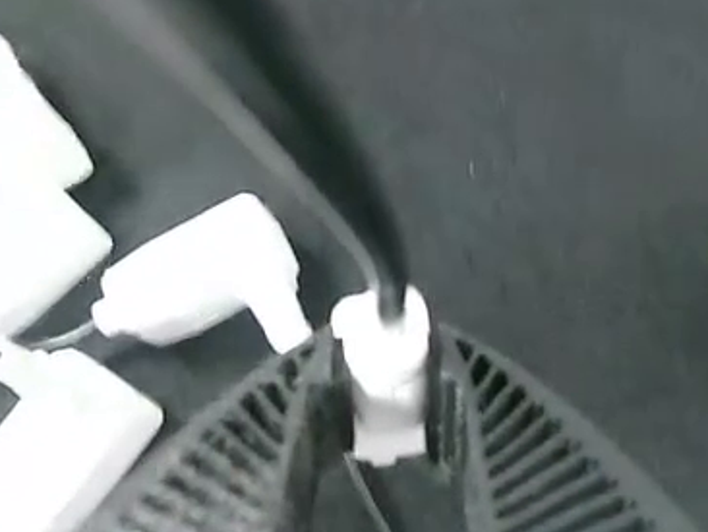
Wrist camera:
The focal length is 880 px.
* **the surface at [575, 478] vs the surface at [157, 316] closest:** surface at [575, 478]
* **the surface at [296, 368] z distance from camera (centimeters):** 12.3
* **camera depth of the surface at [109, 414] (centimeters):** 23.5
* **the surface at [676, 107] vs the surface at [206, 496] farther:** surface at [676, 107]
